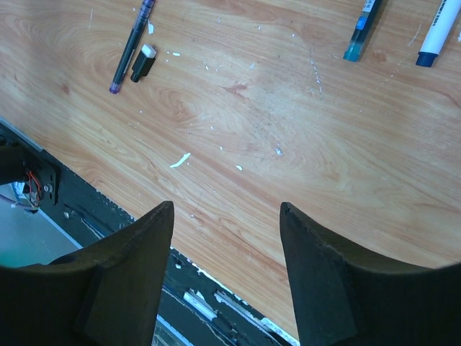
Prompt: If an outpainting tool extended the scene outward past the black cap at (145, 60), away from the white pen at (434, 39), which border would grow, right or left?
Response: left

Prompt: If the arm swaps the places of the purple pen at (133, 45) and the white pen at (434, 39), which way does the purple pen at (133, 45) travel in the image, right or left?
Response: right

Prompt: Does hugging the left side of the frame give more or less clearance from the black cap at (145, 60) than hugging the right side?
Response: less

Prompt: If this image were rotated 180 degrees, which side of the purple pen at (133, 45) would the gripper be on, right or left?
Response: left

